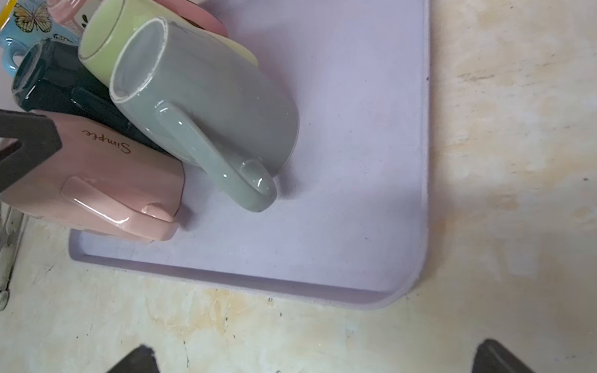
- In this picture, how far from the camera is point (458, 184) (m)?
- 0.174 m, roughly.
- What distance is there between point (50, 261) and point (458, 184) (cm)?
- The distance is about 46.6 cm.
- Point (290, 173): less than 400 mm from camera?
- Yes
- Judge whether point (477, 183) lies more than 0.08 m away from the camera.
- Yes
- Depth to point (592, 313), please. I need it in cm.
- Roughly 13.0 cm from the viewpoint.
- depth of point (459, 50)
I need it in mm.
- Close to 195 mm.
